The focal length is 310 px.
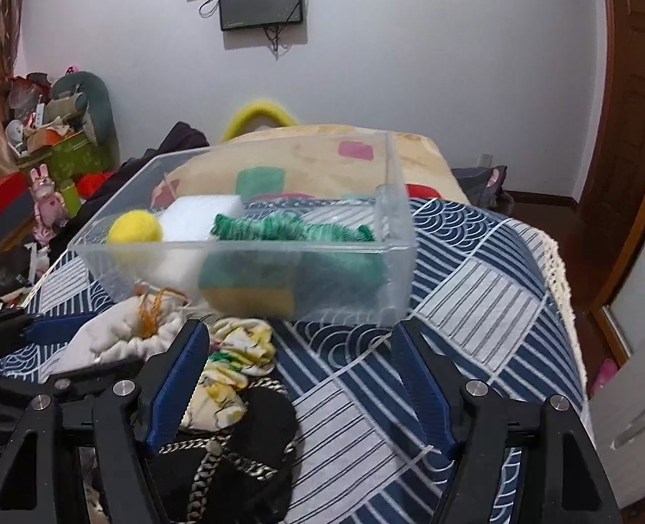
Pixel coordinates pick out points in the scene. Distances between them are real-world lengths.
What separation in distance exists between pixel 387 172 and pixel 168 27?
161.9cm

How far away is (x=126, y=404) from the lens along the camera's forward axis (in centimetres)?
6.2

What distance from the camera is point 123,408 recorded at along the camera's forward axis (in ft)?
0.198

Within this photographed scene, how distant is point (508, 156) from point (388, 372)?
1.893 meters

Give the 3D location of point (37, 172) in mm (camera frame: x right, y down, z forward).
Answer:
(-1041, -322, 747)

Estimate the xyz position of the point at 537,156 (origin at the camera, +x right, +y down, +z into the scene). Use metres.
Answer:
(1.375, -0.641, 1.541)

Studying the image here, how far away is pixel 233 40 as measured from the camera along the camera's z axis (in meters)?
1.191

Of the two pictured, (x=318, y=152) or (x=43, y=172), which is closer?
(x=318, y=152)

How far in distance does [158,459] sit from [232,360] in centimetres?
7.0

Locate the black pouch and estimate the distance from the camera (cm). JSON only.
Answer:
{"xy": [252, 448], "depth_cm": 12.5}

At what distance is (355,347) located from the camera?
196 millimetres

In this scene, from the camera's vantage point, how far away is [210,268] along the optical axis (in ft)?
0.592

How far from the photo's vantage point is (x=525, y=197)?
1719mm

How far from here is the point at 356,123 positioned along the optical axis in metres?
1.488

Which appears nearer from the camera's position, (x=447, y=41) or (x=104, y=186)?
(x=104, y=186)

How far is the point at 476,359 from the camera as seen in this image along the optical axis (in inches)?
6.90

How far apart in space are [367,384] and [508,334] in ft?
0.332

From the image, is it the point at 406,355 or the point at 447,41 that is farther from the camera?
the point at 447,41
